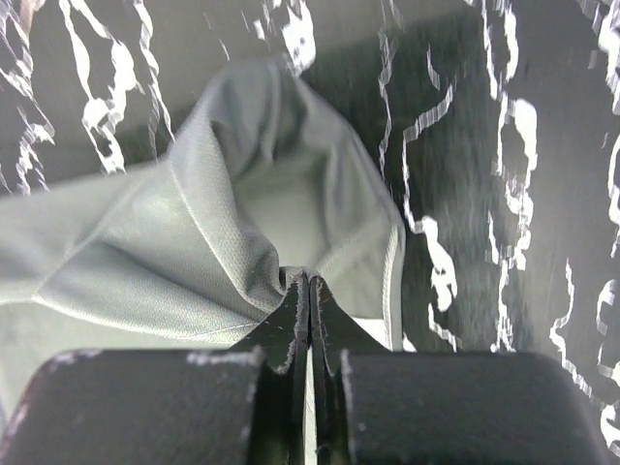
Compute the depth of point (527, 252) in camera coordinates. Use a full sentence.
Point (527, 252) is at a depth of 8.0 inches.

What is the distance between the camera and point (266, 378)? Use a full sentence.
Relative to the camera, point (266, 378) sits at a depth of 1.6 inches.

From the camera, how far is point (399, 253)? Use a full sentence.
Point (399, 253) sits 8.3 inches from the camera.

